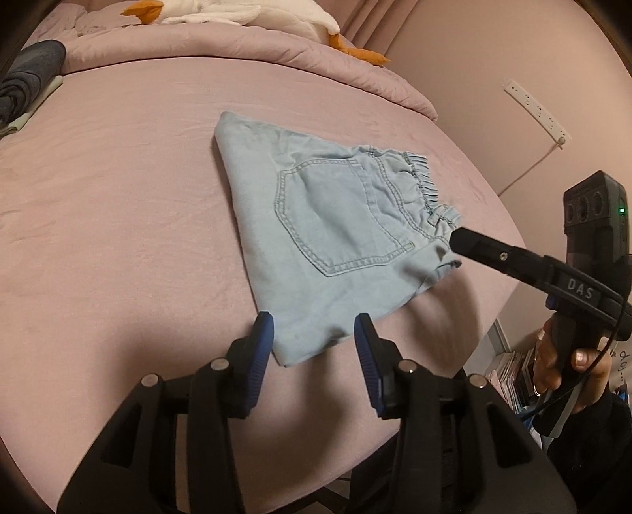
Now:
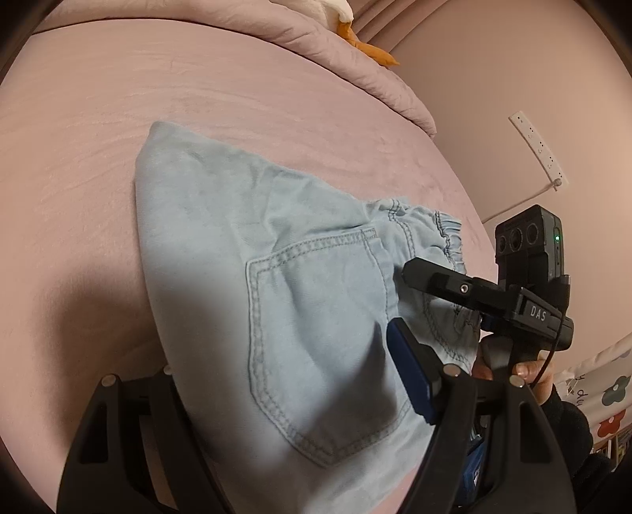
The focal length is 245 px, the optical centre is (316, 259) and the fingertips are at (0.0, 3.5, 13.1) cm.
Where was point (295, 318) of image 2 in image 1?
[306, 193]
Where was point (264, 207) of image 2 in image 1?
[286, 148]
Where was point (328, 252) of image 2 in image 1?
[323, 164]
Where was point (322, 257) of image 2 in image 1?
[320, 166]
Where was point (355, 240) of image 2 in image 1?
[342, 163]
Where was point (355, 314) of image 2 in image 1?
[341, 191]
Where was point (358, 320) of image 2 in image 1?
[342, 194]
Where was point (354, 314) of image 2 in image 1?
[340, 191]
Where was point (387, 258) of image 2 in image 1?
[365, 174]
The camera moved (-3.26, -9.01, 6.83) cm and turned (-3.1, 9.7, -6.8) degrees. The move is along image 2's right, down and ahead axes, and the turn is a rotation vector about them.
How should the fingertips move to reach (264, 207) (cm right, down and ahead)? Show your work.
Match in image 1: (286, 148)
Lens distortion: too large to triangulate
Estimated depth ≈ 11.1 cm
Right of the camera = (x - centre x) × depth / focal length = (264 - 316) × 11.1 / 245 = -2.4 cm
Down from the camera = (y - centre y) × depth / focal length = (207 - 259) × 11.1 / 245 = -2.4 cm
From the fingertips = (right, down, depth) - fingertips = (-2.4, -2.4, 11.1) - (0.0, 3.5, 13.1) = (-2.4, -5.9, -2.0) cm
If I closed now, would that point be between the fingertips? no
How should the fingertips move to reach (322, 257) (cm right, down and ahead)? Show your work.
Match in image 1: (320, 166)
Lens distortion: too large to triangulate
Estimated depth ≈ 11.5 cm
Right of the camera = (x - centre x) × depth / focal length = (322 - 316) × 11.5 / 245 = 0.3 cm
Down from the camera = (y - centre y) × depth / focal length = (257 - 259) × 11.5 / 245 = -0.1 cm
From the fingertips = (right, down, depth) - fingertips = (0.3, -0.1, 11.5) - (0.0, 3.5, 13.1) = (0.3, -3.6, -1.6) cm
If I closed now, would that point be between the fingertips? no
